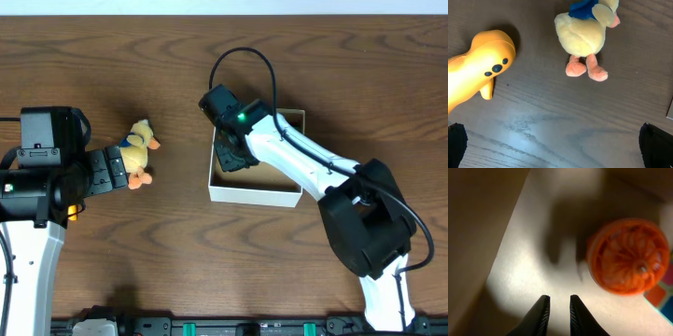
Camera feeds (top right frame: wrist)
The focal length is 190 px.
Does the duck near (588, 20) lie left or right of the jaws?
From what I can see, right.
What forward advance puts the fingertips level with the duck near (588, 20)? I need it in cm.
Still 18.0 cm.
